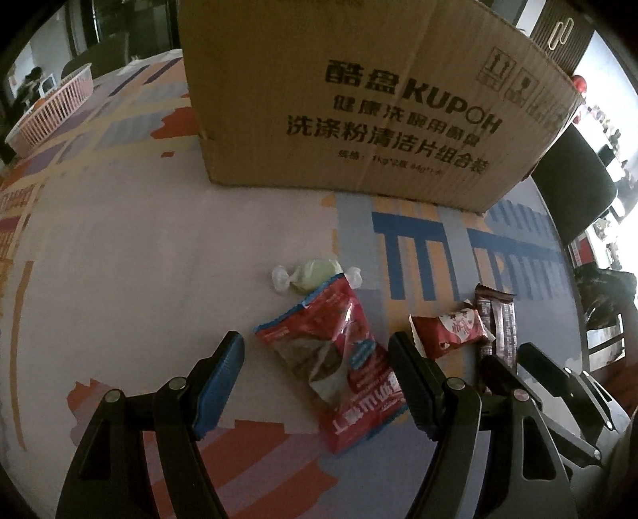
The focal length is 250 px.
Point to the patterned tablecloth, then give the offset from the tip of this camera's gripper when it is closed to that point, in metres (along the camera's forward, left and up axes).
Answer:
(120, 240), offset (0.003, 0.140, 0.057)

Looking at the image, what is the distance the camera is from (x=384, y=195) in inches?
6.83

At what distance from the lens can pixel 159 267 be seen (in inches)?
5.14

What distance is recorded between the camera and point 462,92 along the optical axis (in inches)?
3.20

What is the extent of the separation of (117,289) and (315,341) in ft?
0.429

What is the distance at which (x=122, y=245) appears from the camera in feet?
0.433

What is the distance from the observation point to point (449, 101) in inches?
3.49

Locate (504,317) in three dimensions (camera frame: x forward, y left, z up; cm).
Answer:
(13.8, -13.7, -3.3)

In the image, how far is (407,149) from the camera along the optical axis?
125 mm

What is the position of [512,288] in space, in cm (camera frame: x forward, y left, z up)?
(16.0, -16.9, -1.5)

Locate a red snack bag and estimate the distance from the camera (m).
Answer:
(339,359), 0.110 m

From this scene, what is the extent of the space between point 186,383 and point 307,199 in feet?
0.436

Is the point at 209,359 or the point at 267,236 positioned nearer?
the point at 209,359

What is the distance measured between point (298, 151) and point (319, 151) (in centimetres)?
1.2

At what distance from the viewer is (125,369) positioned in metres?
0.103

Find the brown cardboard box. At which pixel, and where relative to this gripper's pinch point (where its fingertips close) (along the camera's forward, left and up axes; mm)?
(359, 100), offset (-34, -21, 117)

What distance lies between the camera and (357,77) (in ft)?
0.276

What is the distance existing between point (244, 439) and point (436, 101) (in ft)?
0.651

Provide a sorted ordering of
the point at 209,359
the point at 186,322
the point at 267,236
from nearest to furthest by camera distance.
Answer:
the point at 209,359 < the point at 186,322 < the point at 267,236

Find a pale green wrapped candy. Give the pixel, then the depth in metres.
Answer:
[317,274], 0.134 metres

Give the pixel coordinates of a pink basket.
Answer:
(52, 112)

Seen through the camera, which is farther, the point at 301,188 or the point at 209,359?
the point at 301,188
